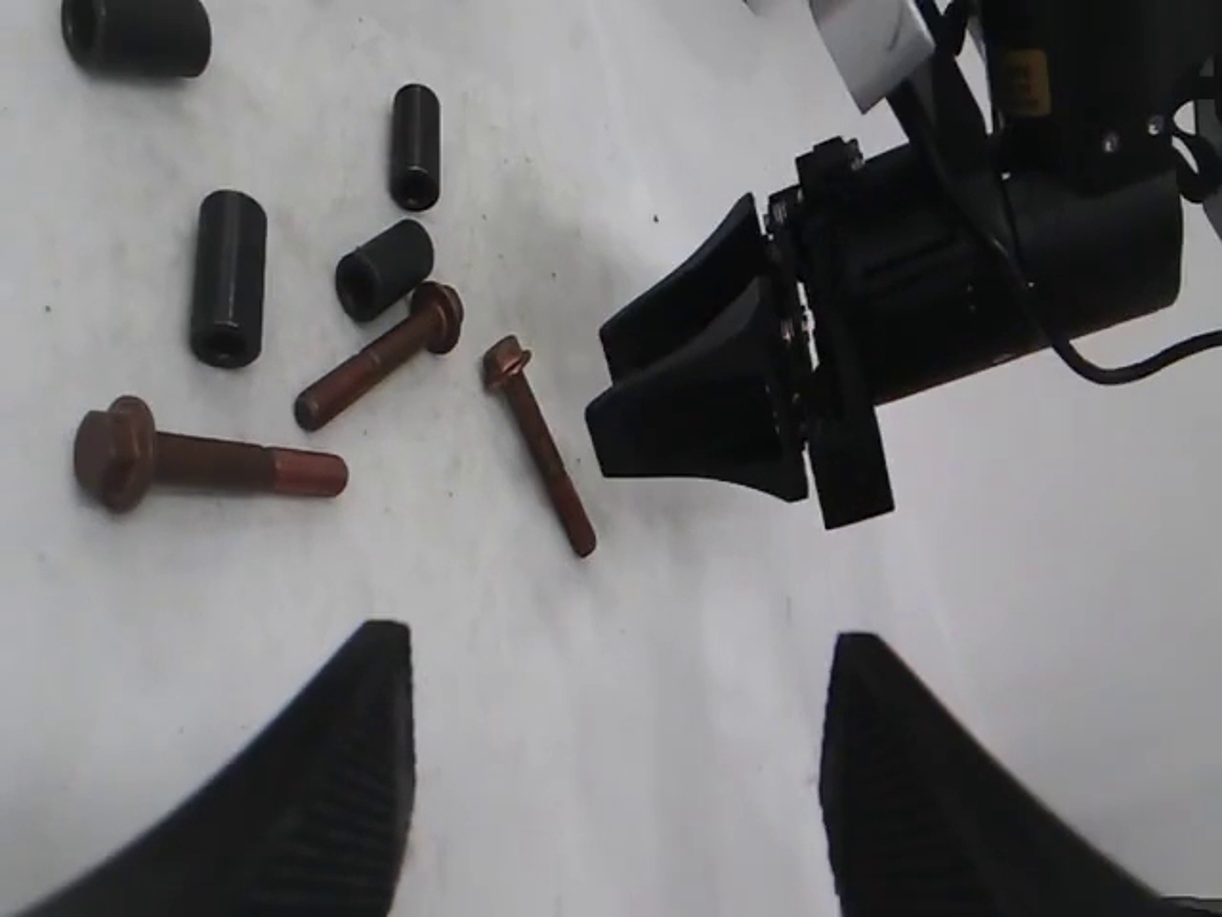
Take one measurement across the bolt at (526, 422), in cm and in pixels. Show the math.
Real size: about 6.5 cm
Edges: (498, 344), (570, 545)
Size in the image = sqrt((570 - 498)^2 + (545 - 344)^2) = 214 px
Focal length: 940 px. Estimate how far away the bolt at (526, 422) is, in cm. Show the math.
Distance from the camera = focal length * real size / size in the image = 940 * 6.5 / 214 = 28.6 cm
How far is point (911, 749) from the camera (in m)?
0.092
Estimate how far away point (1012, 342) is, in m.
0.248
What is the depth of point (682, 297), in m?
0.284
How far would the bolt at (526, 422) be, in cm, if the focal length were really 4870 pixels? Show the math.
Distance from the camera = focal length * real size / size in the image = 4870 * 6.5 / 214 = 147.9 cm
